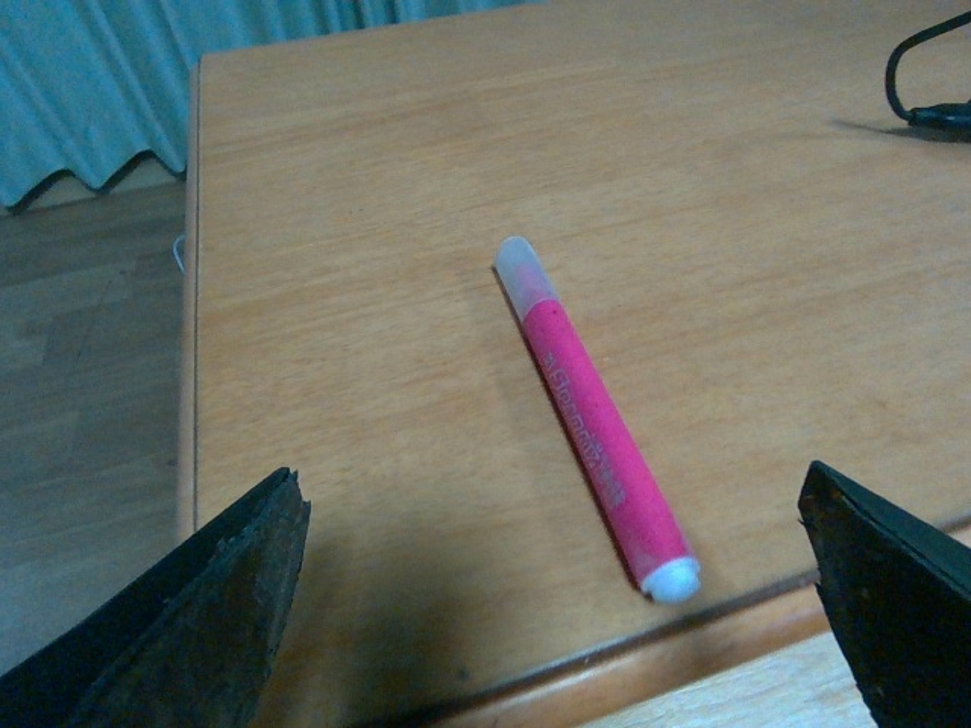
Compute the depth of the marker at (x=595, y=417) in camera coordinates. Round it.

6 inches

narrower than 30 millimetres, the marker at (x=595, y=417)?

Yes

